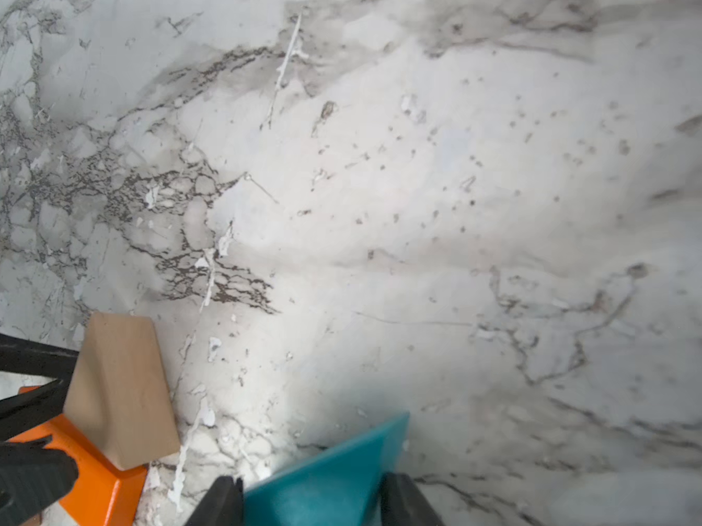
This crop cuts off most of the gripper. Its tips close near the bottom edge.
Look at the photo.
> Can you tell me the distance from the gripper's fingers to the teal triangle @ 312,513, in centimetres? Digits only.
1.0
